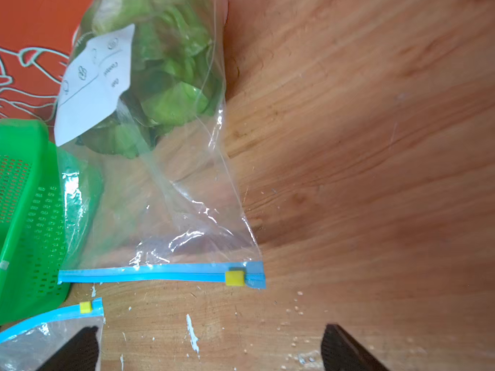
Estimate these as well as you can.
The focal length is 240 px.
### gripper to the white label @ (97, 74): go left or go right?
left

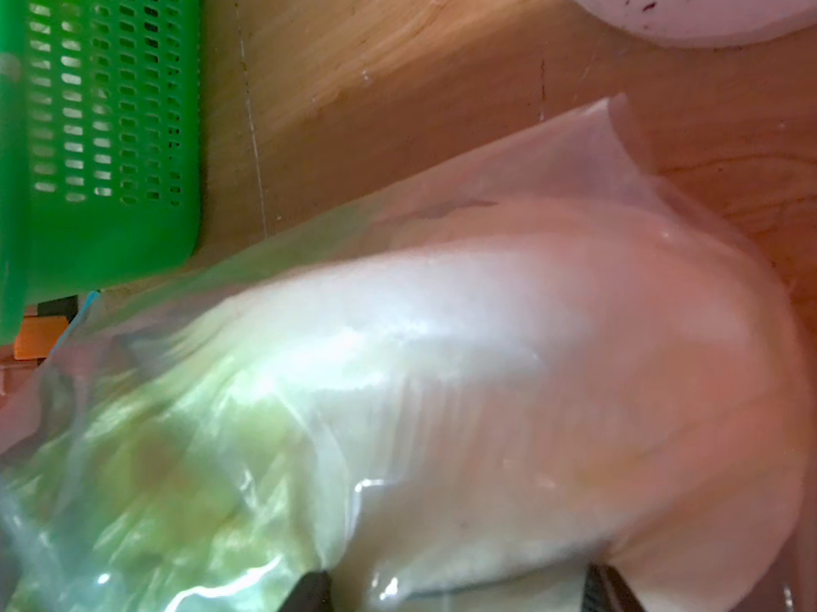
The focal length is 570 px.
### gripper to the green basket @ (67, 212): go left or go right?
left

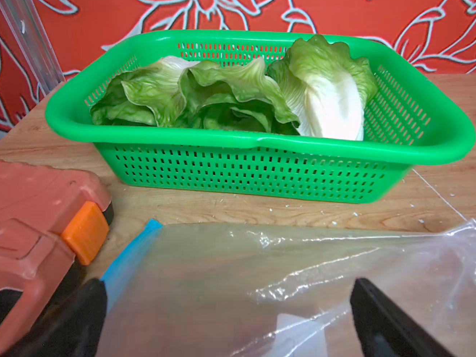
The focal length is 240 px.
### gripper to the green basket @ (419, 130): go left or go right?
right

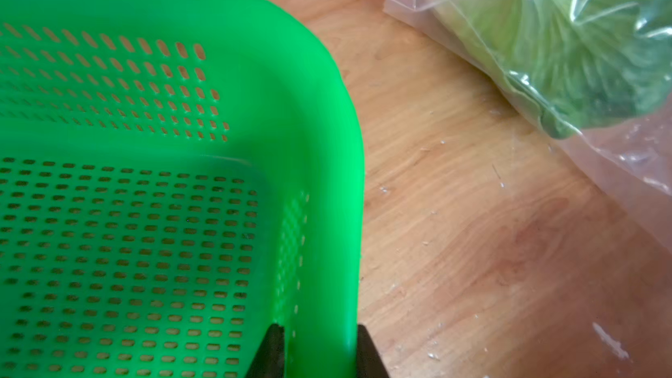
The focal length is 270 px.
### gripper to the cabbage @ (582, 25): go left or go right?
right

